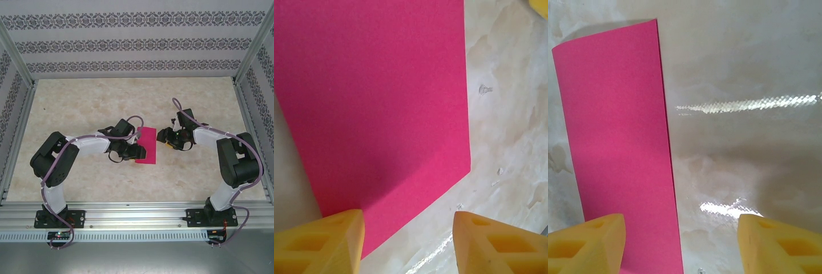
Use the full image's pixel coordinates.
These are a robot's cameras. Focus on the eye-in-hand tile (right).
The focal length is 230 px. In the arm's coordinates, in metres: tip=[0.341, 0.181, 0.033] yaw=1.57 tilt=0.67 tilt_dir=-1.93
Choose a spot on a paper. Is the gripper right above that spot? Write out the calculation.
Paper: at (618, 148)
Spot straight below the gripper: (711, 199)
Gap right in the picture ≈ -0.069 m
Gap up in the picture ≈ 0.016 m
Picture right, in the arm's axes = (cos(yaw), sin(yaw)) = (cos(1.57), sin(1.57)) = (0.001, 1.000)
Picture up, in the arm's axes = (-sin(yaw), cos(yaw)) = (-1.000, 0.001)
Move = gap right × picture right + gap up × picture up = -0.069 × (0.001, 1.000) + 0.016 × (-1.000, 0.001) = (-0.016, -0.069) m
Goal = tip + move = (0.341, 0.181) + (-0.016, -0.069) = (0.325, 0.112) m
Length of the move = √((-0.016)² + (-0.069)²) = 0.071 m
Lined up (within 0.02 m)? 0.071 ≥ 0.02, so no
